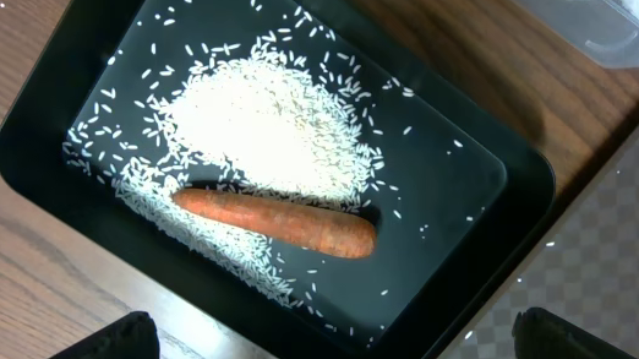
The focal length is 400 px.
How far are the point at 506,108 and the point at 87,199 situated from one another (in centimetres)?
27.0

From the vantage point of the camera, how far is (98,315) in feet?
0.919

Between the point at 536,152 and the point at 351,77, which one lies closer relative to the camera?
the point at 536,152

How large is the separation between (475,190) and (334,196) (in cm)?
9.2

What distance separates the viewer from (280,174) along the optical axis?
0.839 ft

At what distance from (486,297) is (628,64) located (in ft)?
0.554

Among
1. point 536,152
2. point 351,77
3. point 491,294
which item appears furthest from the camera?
point 491,294

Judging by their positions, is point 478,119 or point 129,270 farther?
point 129,270

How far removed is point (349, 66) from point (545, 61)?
0.122m

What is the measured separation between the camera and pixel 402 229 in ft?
0.856

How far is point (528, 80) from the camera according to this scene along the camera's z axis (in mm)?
245

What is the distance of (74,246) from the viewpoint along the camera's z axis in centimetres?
27.2

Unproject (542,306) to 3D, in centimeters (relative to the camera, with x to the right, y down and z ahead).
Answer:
(15.5, 8.8, 26.7)

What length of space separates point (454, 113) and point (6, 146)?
0.252 meters

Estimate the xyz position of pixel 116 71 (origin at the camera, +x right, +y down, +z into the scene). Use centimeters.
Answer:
(-12.4, -6.6, 24.9)

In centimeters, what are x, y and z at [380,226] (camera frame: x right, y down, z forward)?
(4.0, 3.1, 26.0)

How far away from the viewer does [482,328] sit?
27.2 cm

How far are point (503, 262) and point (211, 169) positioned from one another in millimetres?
187

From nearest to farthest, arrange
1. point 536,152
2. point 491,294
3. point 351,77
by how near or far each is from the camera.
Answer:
point 536,152
point 351,77
point 491,294

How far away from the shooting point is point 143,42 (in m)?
0.246

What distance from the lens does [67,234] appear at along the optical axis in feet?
0.888

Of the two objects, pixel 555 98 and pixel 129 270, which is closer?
pixel 555 98

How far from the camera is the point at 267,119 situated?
0.823 feet
